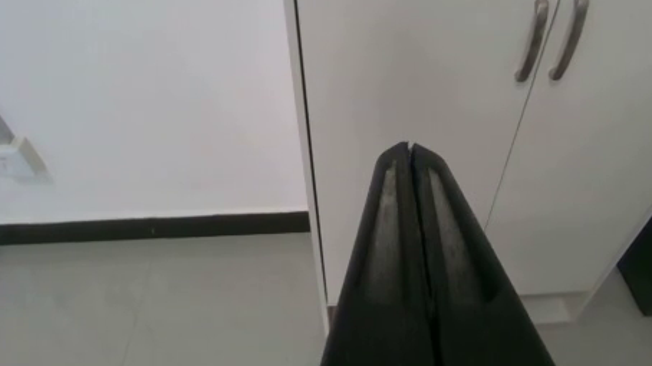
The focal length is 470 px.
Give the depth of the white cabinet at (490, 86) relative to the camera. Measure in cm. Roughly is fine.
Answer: 47 centimeters
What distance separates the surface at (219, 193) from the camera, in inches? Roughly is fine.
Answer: 39 inches
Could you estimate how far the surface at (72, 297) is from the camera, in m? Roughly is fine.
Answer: 1.00 meters
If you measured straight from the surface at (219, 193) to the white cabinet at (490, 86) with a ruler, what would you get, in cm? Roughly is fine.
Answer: 66 centimeters
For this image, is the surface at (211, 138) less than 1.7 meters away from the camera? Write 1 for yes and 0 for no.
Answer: 1
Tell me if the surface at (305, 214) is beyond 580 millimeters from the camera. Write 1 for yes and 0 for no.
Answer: 1
